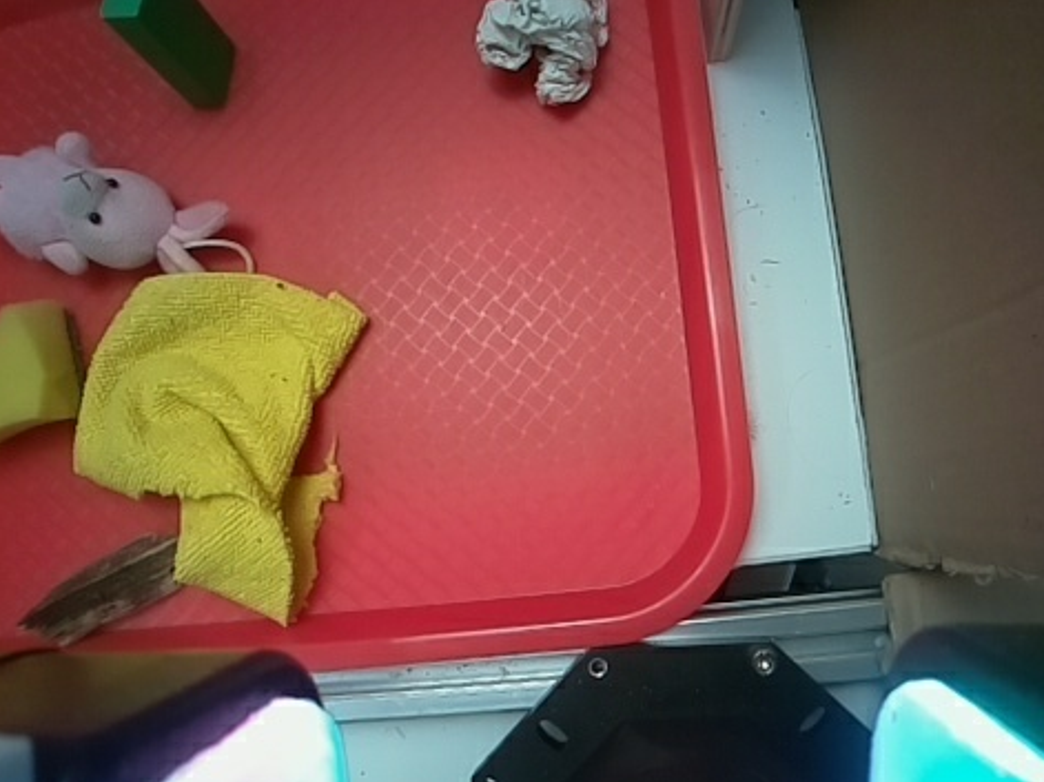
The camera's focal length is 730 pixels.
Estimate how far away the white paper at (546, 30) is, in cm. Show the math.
Real size: about 4.9 cm
Edges: (489, 2), (598, 57)
Apparent size = sqrt((598 - 489)^2 + (57 - 2)^2) = 122 px
Depth = focal length * real size / apparent size = 730 * 4.9 / 122 = 29.3 cm
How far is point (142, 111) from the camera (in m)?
0.314
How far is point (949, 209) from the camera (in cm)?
20.9
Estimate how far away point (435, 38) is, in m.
0.313
